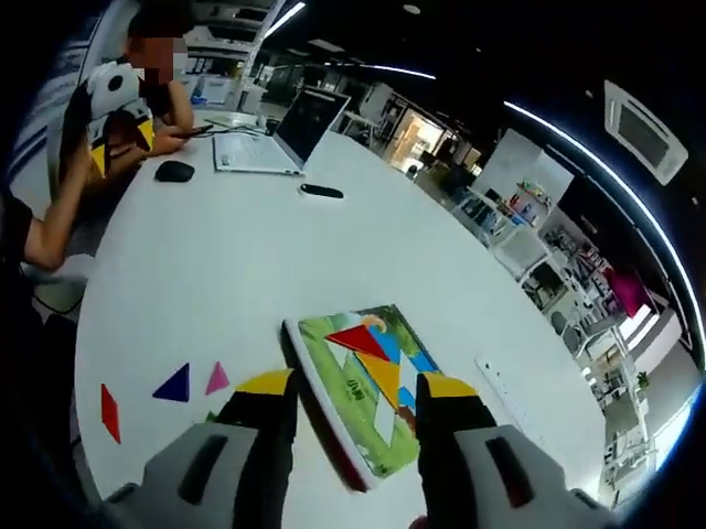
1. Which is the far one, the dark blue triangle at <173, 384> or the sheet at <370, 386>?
the sheet
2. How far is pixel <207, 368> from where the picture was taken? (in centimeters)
approx. 18.6 centimeters
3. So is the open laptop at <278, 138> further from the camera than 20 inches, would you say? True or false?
true
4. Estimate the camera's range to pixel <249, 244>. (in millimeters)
approx. 344 millimeters
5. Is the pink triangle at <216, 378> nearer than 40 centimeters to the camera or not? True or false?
true
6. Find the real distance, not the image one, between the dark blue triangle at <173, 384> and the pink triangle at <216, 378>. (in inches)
approx. 1.9 inches
